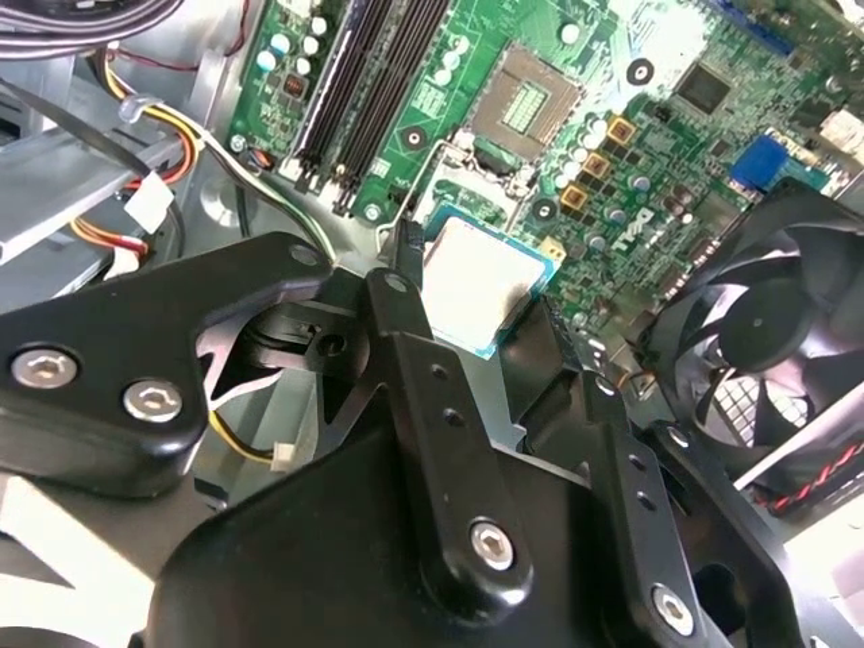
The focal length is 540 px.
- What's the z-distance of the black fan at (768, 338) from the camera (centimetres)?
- ~18.6 centimetres.
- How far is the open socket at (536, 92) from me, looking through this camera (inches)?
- ~9.5 inches.
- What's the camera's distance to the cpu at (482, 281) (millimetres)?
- ~149 millimetres.
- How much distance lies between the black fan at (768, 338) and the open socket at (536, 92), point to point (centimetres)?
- ~14.2 centimetres.
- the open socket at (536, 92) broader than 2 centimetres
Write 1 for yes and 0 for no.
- 1
